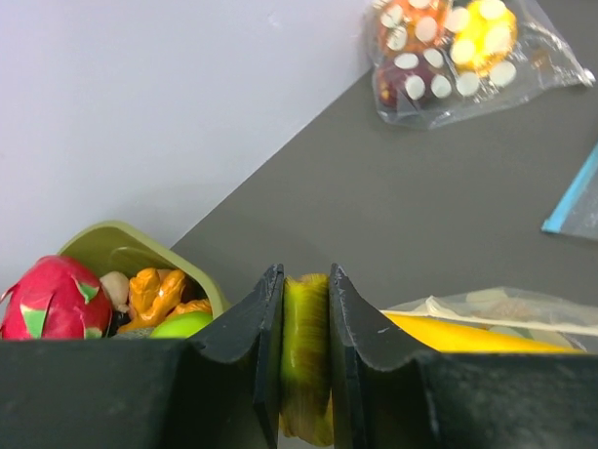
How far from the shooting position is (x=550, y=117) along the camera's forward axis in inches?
17.48

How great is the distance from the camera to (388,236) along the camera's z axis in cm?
45.6

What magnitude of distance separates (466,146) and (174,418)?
19.88 inches

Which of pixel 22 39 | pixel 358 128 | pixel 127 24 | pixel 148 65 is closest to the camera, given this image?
pixel 22 39

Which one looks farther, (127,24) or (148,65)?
(148,65)

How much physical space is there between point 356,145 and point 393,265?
7.77 inches

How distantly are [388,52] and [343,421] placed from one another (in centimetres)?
53.1

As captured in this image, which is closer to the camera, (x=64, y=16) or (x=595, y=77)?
(x=64, y=16)

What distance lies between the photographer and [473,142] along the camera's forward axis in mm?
472

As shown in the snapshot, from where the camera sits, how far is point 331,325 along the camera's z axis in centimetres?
9.7

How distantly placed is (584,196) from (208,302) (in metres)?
0.411

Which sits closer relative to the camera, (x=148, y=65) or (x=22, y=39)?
(x=22, y=39)

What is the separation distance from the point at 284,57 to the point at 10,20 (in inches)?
12.11

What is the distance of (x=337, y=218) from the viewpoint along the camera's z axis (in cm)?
50.1

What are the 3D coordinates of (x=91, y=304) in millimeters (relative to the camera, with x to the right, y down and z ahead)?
(-203, 78, 372)

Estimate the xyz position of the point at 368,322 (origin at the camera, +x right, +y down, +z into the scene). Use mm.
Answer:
(16, 23, 88)

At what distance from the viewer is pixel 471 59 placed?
0.489 m

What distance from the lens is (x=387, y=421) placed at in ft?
0.139

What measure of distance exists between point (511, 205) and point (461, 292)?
114 mm

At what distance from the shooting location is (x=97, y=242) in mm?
434

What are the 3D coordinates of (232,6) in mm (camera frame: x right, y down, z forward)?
(-80, -263, 458)

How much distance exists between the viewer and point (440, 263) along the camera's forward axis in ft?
1.362

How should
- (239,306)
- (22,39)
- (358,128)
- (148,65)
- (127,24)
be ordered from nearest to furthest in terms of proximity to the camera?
1. (239,306)
2. (22,39)
3. (127,24)
4. (148,65)
5. (358,128)
